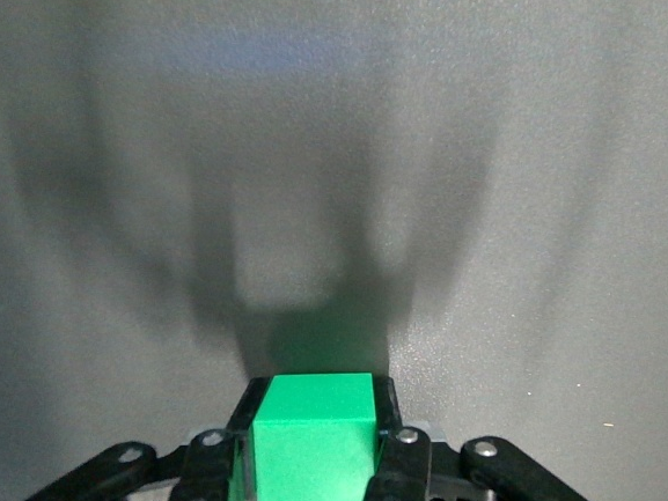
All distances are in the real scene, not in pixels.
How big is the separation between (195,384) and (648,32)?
7.14 inches

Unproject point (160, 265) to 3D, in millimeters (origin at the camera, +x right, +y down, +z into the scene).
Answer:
(-57, 5, 148)

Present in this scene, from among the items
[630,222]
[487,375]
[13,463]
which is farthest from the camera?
[13,463]

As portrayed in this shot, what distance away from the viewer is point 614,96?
0.125 m

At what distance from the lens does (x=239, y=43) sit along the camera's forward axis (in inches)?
4.84

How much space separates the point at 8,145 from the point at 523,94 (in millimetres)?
151

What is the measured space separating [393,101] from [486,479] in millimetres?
100

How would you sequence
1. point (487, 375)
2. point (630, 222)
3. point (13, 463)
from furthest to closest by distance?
1. point (13, 463)
2. point (487, 375)
3. point (630, 222)

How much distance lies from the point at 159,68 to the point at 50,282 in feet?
0.263

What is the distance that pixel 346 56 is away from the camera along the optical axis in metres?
0.124

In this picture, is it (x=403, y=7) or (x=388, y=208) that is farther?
(x=388, y=208)

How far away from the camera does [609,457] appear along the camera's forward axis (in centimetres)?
17.5

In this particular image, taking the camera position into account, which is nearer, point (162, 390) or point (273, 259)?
point (273, 259)

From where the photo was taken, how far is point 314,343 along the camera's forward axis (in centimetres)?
15.9

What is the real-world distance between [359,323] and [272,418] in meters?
0.044

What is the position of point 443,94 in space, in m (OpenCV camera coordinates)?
(0.031, -0.045, 0.127)

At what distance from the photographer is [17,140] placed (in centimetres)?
13.4

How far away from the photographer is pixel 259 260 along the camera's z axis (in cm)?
14.7

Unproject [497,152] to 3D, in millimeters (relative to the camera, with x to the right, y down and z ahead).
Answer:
(49, -29, 132)

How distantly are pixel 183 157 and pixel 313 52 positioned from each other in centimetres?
4.9

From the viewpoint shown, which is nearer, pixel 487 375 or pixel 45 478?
pixel 487 375

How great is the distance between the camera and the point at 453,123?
13.0 cm

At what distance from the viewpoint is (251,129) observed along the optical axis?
13.2cm
